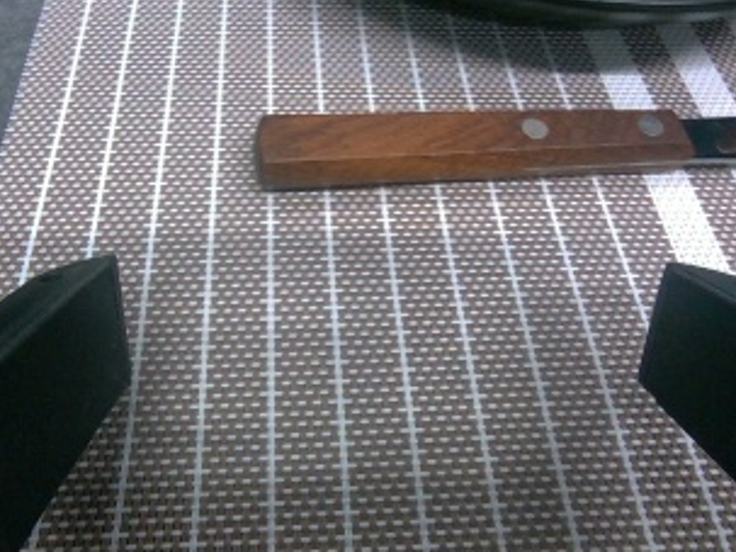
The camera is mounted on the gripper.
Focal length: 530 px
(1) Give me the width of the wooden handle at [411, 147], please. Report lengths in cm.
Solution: Best guess: 1.5 cm.
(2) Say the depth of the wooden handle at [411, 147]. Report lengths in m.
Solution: The camera is 0.114 m from the wooden handle at [411, 147].
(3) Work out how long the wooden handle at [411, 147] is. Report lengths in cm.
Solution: I'd say 10.0 cm.
